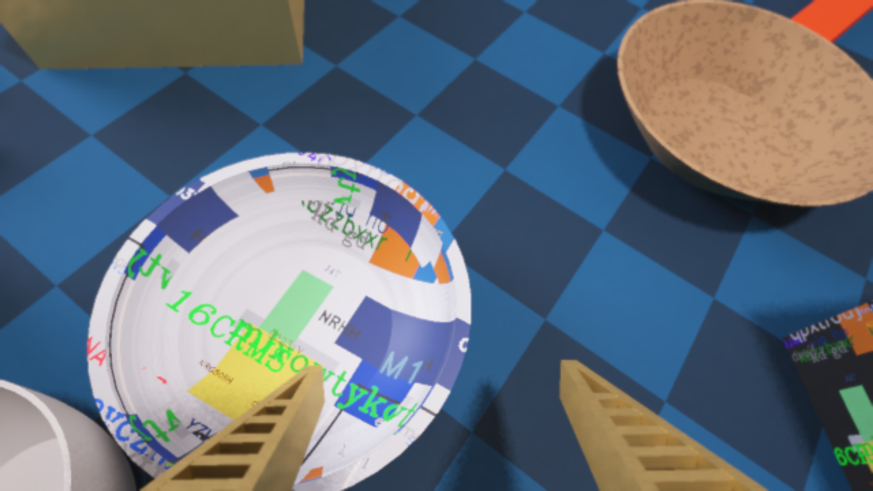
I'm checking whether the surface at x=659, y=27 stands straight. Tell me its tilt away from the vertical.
37°
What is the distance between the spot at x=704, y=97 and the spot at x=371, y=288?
19.6 cm
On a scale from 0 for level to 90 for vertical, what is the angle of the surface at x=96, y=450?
86°
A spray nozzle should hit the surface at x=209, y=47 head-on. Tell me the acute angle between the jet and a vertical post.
90°
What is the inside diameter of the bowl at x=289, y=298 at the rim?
10.4 cm
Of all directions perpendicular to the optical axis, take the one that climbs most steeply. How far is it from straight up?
62°
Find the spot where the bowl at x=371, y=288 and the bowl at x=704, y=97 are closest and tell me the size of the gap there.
9.4 cm
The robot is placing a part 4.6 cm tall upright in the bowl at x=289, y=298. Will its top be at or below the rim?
No
